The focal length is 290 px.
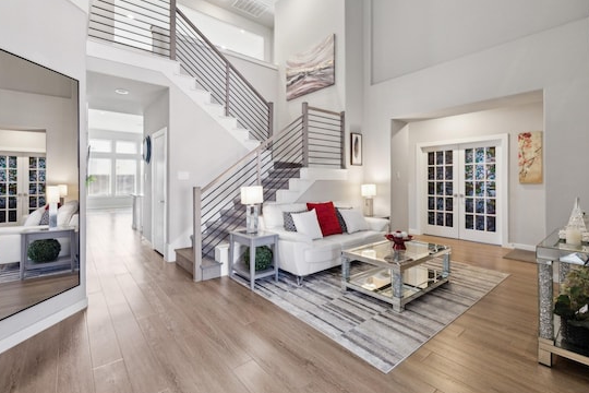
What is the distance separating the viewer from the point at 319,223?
399 centimetres

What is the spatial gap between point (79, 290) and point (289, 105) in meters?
5.15

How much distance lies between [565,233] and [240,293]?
9.18ft

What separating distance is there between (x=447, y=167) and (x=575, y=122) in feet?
8.67

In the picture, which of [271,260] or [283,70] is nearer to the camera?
[271,260]

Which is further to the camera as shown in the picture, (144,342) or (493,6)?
(493,6)

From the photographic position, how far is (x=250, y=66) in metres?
6.31

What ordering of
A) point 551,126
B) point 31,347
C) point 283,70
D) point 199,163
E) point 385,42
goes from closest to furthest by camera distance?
point 31,347 → point 551,126 → point 199,163 → point 385,42 → point 283,70

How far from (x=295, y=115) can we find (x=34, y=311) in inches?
209

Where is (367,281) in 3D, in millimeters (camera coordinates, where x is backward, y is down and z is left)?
(-3238, 915, -788)

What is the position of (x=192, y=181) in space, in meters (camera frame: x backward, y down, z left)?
(-4.52, -0.24, 1.59)

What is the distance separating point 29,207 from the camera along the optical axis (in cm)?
223

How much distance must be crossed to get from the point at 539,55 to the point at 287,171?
12.3 feet

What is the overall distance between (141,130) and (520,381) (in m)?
13.2

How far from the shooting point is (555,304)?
1.97m

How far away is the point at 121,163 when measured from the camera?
1163 centimetres

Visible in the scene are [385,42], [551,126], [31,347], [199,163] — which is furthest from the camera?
[385,42]

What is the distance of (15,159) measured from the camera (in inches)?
82.2

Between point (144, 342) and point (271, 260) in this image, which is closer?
point (144, 342)

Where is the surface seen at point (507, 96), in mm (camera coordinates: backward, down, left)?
(-3914, -1334, -2832)

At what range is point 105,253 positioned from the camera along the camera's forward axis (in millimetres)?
4745

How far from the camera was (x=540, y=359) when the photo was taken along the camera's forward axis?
194cm

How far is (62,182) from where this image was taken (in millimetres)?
2458
